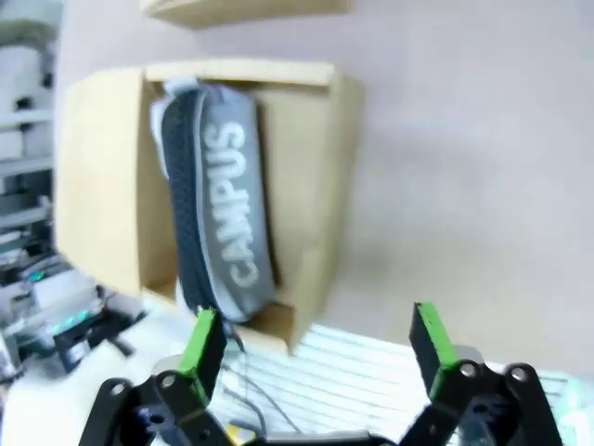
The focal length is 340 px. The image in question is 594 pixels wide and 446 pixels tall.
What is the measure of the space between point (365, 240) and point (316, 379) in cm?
34.7

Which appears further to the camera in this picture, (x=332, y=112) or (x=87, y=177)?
(x=87, y=177)

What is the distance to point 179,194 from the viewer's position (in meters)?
0.246

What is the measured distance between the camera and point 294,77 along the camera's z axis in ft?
0.732

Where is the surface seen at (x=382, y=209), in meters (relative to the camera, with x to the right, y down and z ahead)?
(0.079, -0.019, 0.306)

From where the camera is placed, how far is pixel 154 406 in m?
0.087

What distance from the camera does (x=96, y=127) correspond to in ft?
1.022

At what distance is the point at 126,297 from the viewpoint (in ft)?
6.421

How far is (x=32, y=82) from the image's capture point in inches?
66.83

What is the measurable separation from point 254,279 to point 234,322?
45 mm

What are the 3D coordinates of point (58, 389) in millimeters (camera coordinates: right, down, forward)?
(-311, 208, 326)

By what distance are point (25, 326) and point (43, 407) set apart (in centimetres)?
187.3

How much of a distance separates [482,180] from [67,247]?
493 millimetres

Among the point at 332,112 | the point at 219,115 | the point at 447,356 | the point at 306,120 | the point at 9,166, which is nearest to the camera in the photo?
the point at 447,356

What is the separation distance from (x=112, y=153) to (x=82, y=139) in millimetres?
71

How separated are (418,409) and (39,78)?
277.4 centimetres

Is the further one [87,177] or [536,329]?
[87,177]

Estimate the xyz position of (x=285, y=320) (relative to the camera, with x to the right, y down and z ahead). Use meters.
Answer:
(-0.012, 0.087, 0.320)

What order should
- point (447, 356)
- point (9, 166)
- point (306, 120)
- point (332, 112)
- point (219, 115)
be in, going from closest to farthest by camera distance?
1. point (447, 356)
2. point (332, 112)
3. point (219, 115)
4. point (306, 120)
5. point (9, 166)

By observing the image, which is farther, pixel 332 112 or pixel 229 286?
pixel 229 286

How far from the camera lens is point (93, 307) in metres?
1.997

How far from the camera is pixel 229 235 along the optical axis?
0.290 m

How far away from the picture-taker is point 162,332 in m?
0.525
